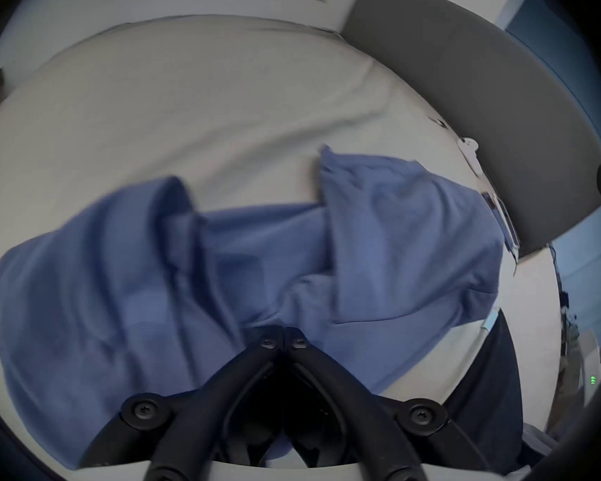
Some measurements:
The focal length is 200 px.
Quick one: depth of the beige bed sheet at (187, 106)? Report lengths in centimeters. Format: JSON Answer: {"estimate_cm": 16.7}
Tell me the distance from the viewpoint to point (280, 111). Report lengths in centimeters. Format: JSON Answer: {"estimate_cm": 20.6}
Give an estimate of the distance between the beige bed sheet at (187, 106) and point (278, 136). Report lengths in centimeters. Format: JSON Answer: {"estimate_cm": 11.4}
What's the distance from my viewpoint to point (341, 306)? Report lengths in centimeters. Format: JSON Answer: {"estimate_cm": 13.9}
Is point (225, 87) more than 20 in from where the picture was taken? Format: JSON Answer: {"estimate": false}
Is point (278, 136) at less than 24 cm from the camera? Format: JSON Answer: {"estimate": true}
